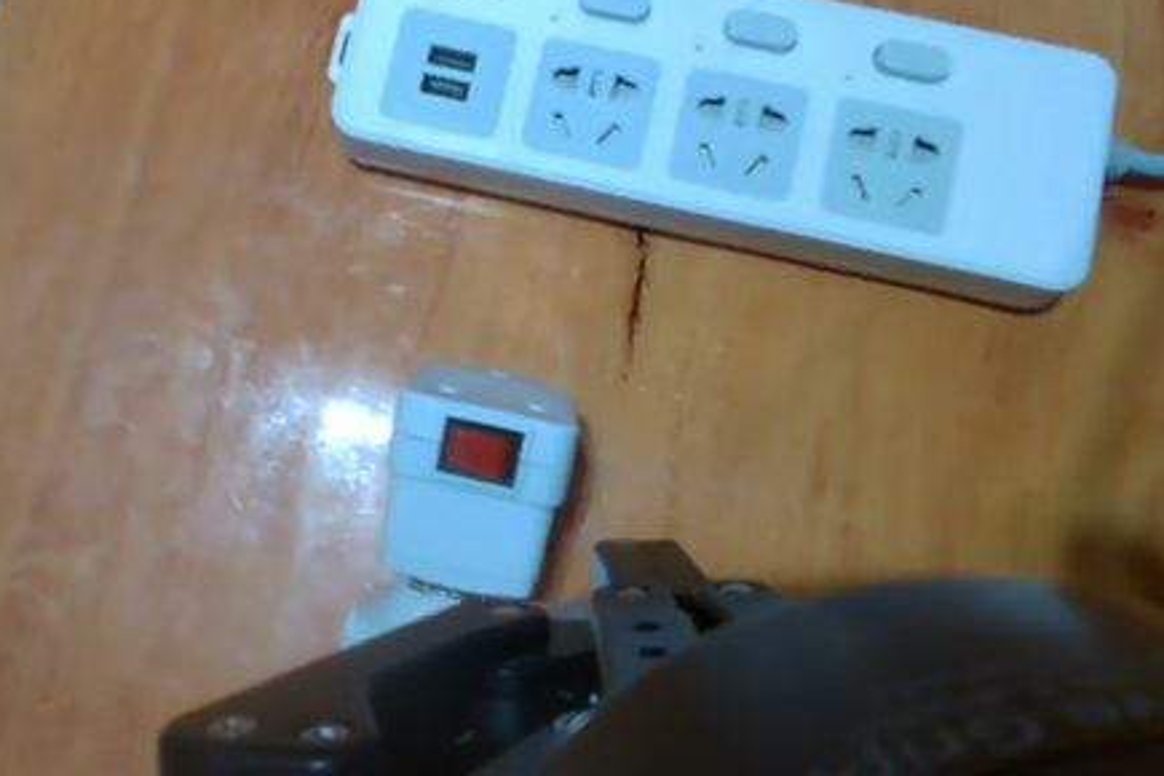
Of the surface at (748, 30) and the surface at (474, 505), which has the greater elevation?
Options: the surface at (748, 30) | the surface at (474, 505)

the surface at (474, 505)

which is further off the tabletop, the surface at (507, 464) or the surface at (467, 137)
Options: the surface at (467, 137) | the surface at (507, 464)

the surface at (507, 464)

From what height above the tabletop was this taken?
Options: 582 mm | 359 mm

359 mm

